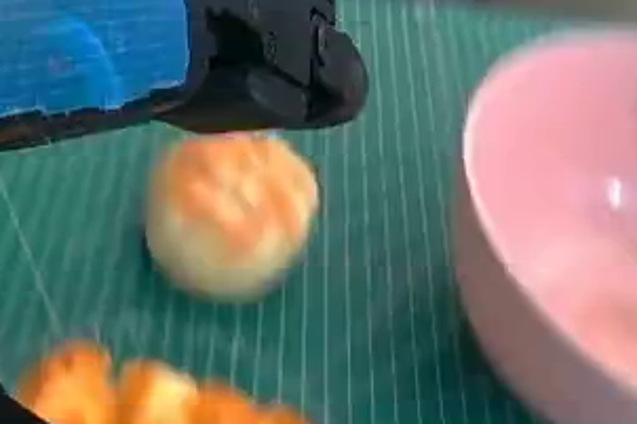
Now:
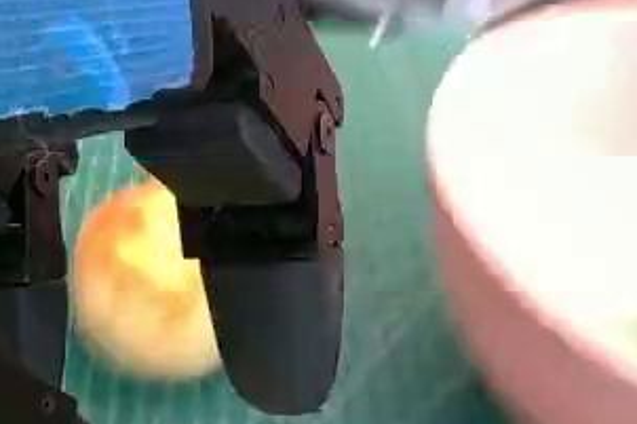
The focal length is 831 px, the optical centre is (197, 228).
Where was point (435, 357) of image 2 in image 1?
[431, 307]
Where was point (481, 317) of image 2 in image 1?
[474, 288]
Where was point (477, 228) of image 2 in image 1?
[482, 223]
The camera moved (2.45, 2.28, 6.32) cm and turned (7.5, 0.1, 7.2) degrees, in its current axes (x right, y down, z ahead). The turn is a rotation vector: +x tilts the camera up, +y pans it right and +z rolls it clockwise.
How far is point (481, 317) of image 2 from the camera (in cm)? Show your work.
In image 1: (474, 288)
Lens distortion: small
Without the rotation = (474, 288) rotated by (-7.5, -0.1, -7.2) degrees = (489, 363)
Shift in y = 363 - 317 = 46 px
Pixels from centre = 363 - 228 = 135 px
Depth = (focal length * move down - pixels from centre * move ahead) / shift = (831 * 2.28 - 135 * 6.32) / 46 = (1894.68 - 853.2) / 46 = 1041.48 / 46 = 22.6 cm
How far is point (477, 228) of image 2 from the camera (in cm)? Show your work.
In image 1: (482, 223)
Lens distortion: small
Without the rotation = (482, 223) rotated by (-7.5, -0.1, -7.2) degrees = (486, 296)
Shift in y = 296 - 228 = 68 px
Pixels from centre = 296 - 228 = 68 px
Depth = (focal length * move down - pixels from centre * move ahead) / shift = (831 * 2.28 - 68 * 6.32) / 68 = (1894.68 - 429.76) / 68 = 1464.92 / 68 = 21.5 cm
